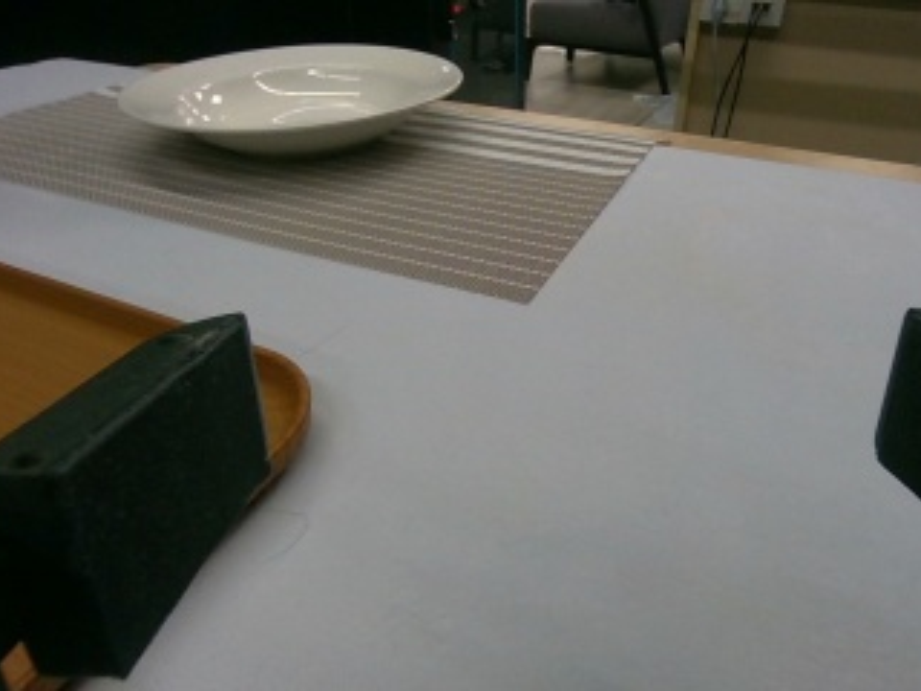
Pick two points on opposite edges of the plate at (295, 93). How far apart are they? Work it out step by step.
Actual size: about 18.7 cm
Edge pixels: (126, 113), (459, 88)
Size in pixels = sqrt((459 - 126)^2 + (113 - 88)^2) = 334 px
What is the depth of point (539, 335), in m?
0.230
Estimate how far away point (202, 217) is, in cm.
31.1
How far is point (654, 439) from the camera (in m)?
0.188
